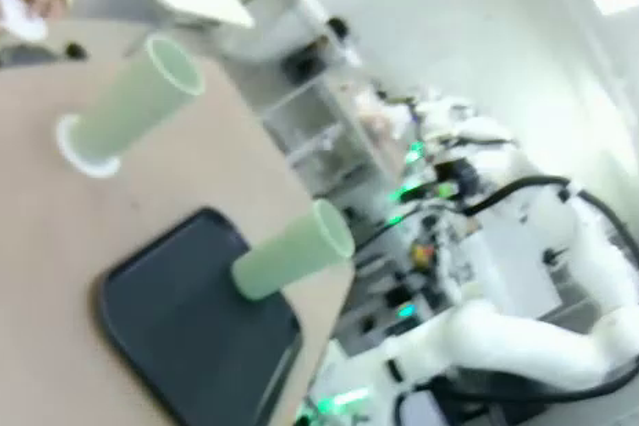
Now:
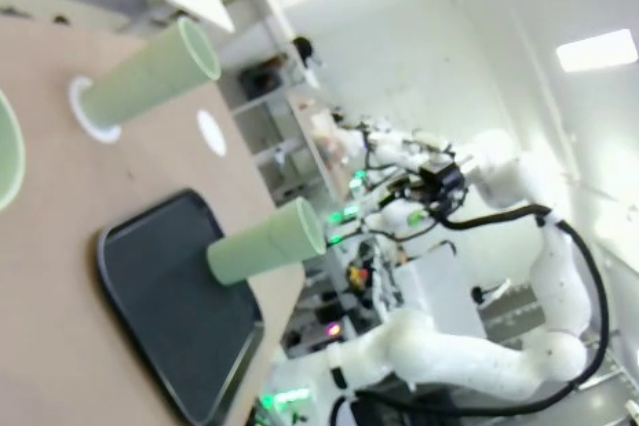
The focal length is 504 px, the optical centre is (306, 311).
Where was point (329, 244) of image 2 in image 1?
[388, 227]
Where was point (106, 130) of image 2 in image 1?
[103, 164]
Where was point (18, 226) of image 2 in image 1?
[9, 289]
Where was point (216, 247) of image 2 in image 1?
[242, 262]
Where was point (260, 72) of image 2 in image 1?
[304, 57]
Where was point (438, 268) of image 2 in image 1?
[503, 237]
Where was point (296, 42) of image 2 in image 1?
[330, 23]
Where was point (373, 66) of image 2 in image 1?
[414, 36]
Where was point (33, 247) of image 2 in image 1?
[27, 307]
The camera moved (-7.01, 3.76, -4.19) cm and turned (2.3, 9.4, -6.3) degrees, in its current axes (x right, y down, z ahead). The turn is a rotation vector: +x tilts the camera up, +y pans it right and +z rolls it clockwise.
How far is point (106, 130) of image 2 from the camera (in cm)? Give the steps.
Same point in image 1: (103, 164)
Lens distortion: too large to triangulate
Depth by eye ≈ 58.0 cm
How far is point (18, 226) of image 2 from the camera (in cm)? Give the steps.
Same point in image 1: (9, 289)
Lens distortion: too large to triangulate
Depth by eye ≈ 39.3 cm
